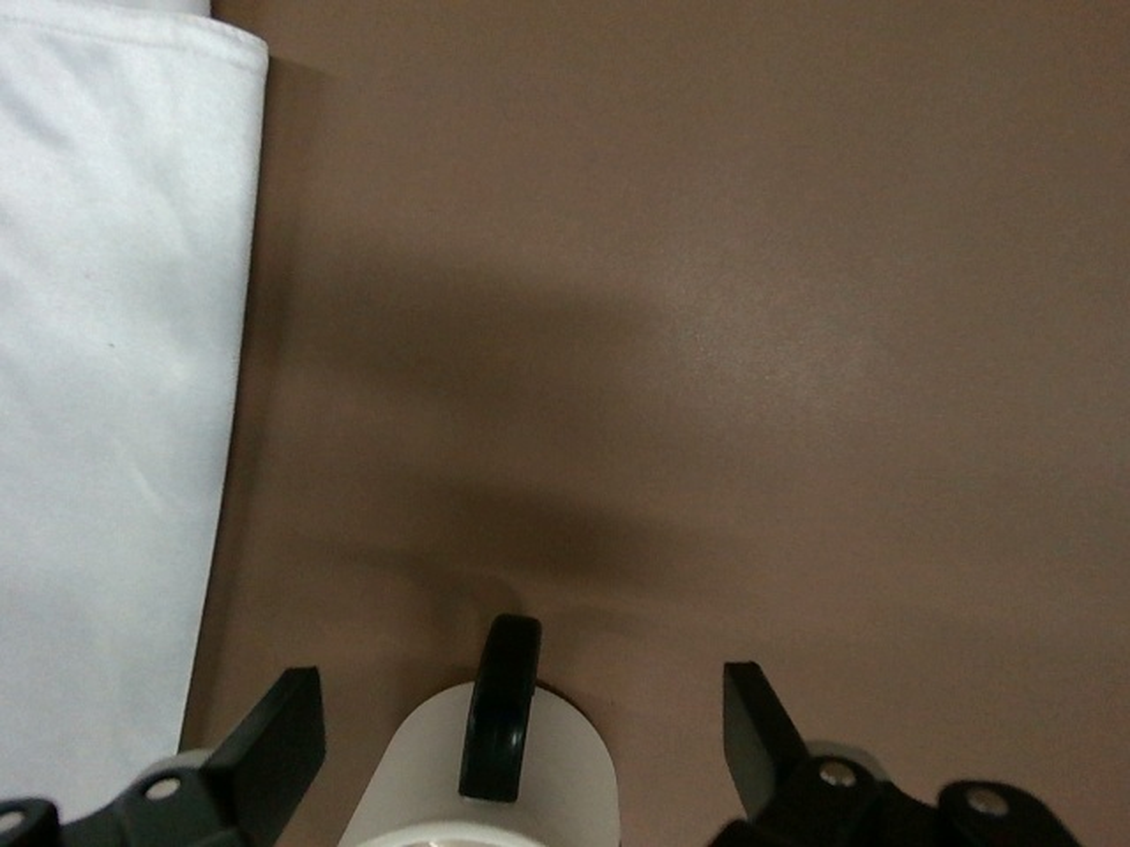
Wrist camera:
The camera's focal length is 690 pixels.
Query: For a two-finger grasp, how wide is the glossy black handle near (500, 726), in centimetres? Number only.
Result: 1.7
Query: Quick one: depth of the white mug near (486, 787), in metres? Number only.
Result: 0.181
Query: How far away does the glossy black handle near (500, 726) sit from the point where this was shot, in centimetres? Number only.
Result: 18.7
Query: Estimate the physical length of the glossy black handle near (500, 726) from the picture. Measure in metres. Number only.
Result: 0.052
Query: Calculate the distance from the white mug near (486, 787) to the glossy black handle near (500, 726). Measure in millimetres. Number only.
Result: 16
